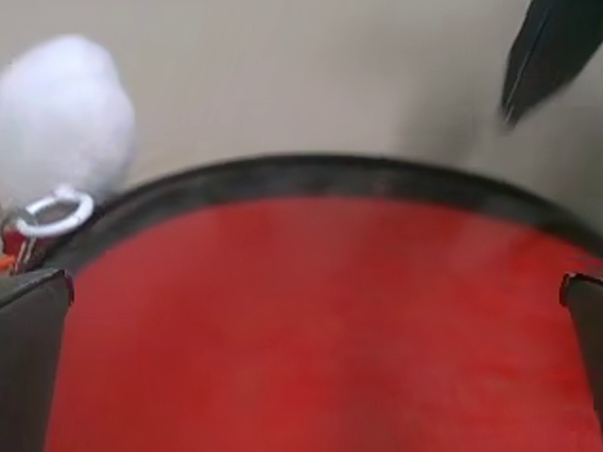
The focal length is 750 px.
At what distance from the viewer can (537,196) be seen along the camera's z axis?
24.2 centimetres

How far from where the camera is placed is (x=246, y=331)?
0.20 meters

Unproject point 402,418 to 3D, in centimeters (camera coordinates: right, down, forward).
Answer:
(2.4, 4.6, 18.1)

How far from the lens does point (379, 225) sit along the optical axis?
238 mm

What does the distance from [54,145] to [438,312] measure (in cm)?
13.3

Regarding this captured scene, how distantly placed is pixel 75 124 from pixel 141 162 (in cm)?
4.1

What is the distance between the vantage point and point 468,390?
188 millimetres

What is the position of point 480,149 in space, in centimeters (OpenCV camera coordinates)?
(6.6, -2.9, 28.6)

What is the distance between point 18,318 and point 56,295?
0.60 inches

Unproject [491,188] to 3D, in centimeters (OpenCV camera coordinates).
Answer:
(6.0, -1.2, 24.4)

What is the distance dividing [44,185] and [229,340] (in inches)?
3.59

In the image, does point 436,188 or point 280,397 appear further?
point 436,188

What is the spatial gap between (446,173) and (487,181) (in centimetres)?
1.3

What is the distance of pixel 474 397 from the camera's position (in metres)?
0.19

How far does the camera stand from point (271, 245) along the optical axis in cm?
22.8

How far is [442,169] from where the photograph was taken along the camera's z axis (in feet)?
0.82

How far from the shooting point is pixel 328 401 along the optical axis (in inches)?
7.28

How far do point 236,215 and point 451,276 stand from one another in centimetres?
6.9

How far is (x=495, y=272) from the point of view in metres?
0.22
